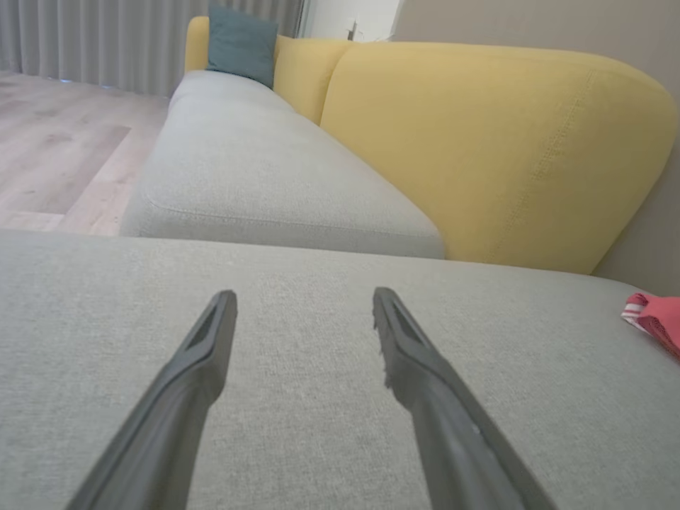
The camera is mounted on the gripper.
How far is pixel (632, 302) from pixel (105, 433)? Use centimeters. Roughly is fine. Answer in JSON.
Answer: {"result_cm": 53}
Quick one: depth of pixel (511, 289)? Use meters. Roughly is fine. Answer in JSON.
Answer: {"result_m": 0.42}
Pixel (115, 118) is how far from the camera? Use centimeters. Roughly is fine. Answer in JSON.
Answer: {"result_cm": 204}
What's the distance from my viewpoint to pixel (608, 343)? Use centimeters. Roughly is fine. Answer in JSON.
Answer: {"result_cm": 35}
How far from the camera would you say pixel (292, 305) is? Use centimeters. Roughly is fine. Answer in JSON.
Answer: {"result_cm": 27}
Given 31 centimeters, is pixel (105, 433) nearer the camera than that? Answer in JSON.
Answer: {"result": true}
